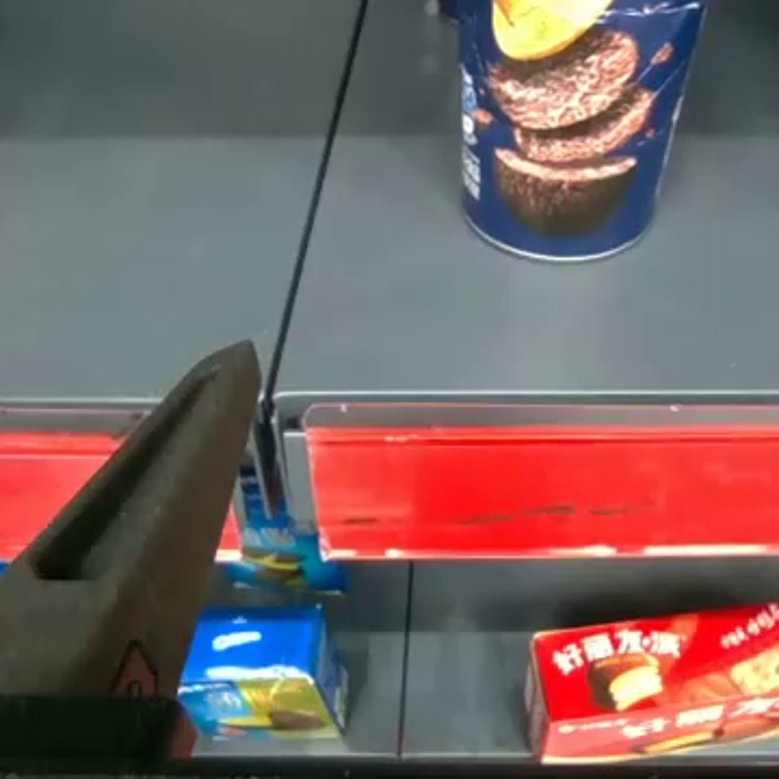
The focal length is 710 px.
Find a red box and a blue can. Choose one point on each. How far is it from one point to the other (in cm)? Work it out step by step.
Red box: pixel (760, 671), depth: about 44.1 cm
Blue can: pixel (572, 63), depth: about 18.9 cm
Offset across the image: about 30.5 cm
Depth offset = 44.1 - 18.9 = 25.2 cm
Distance = sqrt(offset across the image^2 + depth offset^2) = sqrt(30.5^2 + 25.2^2) = 39.6 cm
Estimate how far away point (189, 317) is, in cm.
21.6
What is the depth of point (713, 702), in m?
0.43
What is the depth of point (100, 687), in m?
0.07
